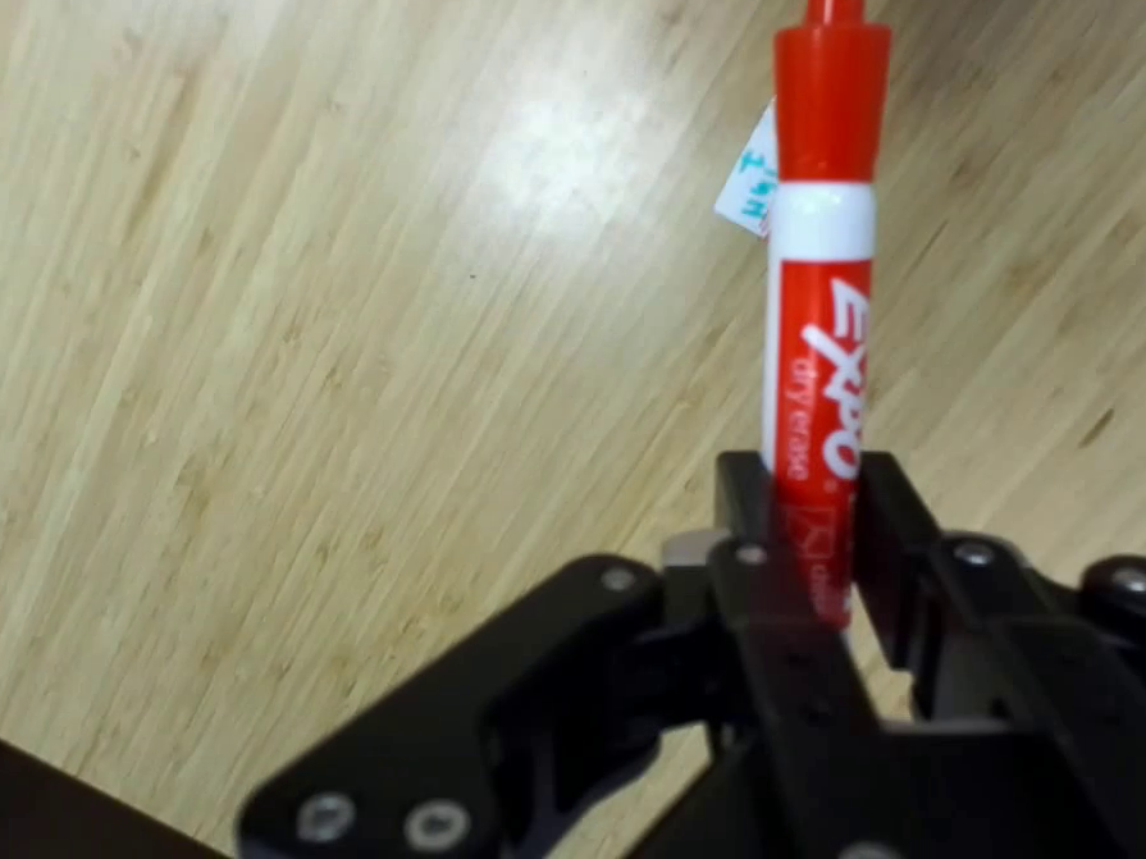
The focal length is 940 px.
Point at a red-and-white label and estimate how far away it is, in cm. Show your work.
Location: (823, 287)
Endpoints: (775, 439), (859, 443)
Span in pixels = √((859 − 775)² + (443 − 439)²) = 84 px
Physical span ≈ 1.4 cm
Depth = focal length × physical span ÷ span in pixels = 940 × 1.4 ÷ 84 = 15.7 cm
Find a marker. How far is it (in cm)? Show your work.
Location: (829, 50)
Endpoints: (767, 304), (868, 311)
Span in pixels = √((868 − 767)² + (311 − 304)²) = 101 px
Physical span ≈ 1.6 cm
Depth = focal length × physical span ÷ span in pixels = 940 × 1.6 ÷ 101 = 14.9 cm
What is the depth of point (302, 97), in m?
0.365
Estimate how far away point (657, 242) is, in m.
0.376
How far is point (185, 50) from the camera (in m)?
0.363
